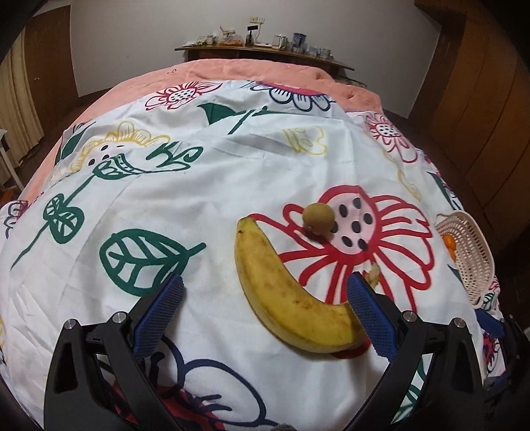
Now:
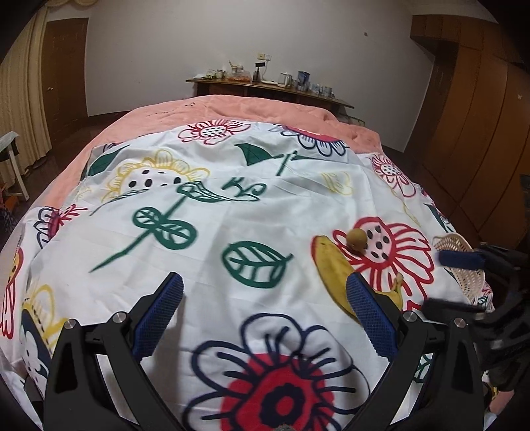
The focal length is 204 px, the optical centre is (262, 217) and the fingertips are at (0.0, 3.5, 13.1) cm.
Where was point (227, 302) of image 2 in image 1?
[99, 310]
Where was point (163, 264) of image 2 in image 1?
[50, 261]
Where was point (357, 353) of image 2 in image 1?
[281, 399]
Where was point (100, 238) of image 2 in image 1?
[22, 233]
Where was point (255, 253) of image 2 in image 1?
[142, 246]
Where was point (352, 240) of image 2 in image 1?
[309, 221]
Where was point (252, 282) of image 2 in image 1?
[131, 287]
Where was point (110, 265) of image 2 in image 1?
[19, 262]
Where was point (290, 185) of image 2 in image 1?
[236, 145]
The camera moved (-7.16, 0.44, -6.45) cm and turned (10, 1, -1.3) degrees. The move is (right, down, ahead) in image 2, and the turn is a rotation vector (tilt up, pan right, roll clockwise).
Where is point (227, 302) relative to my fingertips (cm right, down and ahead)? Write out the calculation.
Same point in image 1: (99, 310)
Lens distortion: too large to triangulate
Estimated depth: about 13.2 cm
Right of the camera: about -2.5 cm
Down from the camera: about 6.0 cm
Offset = (right, down, depth) - fingertips = (-2.5, 6.0, 13.2) - (0.0, 3.5, 13.1) = (-2.5, 2.5, 0.1) cm
Between the fingers? no
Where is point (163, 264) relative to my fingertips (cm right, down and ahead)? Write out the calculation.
Same point in image 1: (50, 261)
Lens distortion: too large to triangulate
Estimated depth: about 13.1 cm
Right of the camera: about -7.1 cm
Down from the camera: about 3.4 cm
Offset = (right, down, depth) - fingertips = (-7.1, 3.4, 13.1) - (0.0, 3.5, 13.1) = (-7.1, -0.1, 0.0) cm
Between the fingers? no
